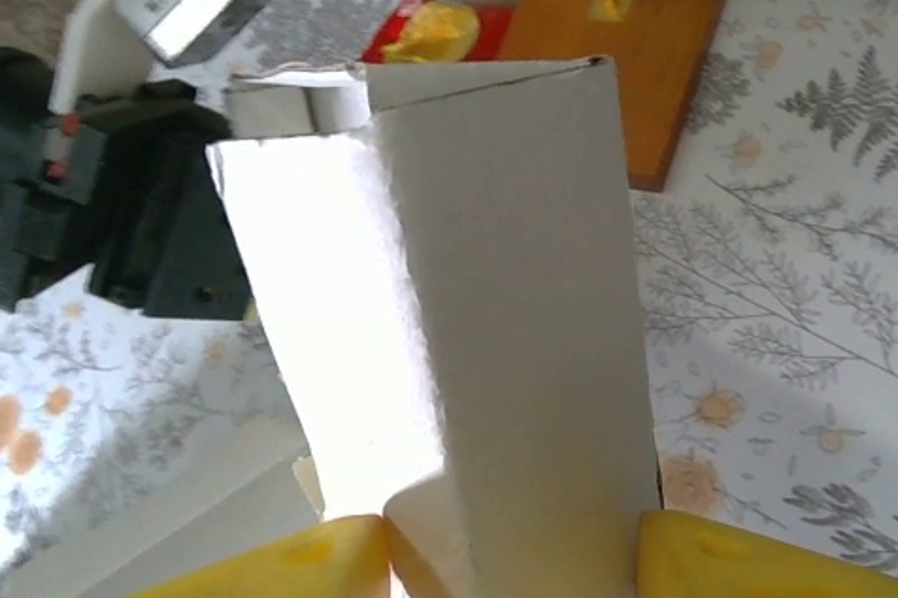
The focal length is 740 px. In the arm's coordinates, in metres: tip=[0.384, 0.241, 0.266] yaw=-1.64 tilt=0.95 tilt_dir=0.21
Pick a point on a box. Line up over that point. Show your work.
Box: pixel (508, 289)
Where the gripper would land: (512, 547)
Error right in the picture ~ 0.010 m
Error up in the picture ~ 0.023 m
Picture right, in the arm's axes = (cos(yaw), sin(yaw)) = (cos(-1.64), sin(-1.64)) = (-0.069, -0.998)
Picture up, in the arm's axes = (-sin(yaw), cos(yaw)) = (0.998, -0.069)
Move = error right * picture right + error up * picture up = 0.010 * (-0.069, -0.998) + 0.023 * (0.998, -0.069) = (0.022, -0.012) m
Goal = tip + move = (0.384, 0.241) + (0.022, -0.012) = (0.406, 0.229) m
Length of the move = sqrt(0.022**2 + (-0.012)**2) = 0.025 m
Lined up before the move (within 0.02 m)? 0.025 >= 0.02, so no
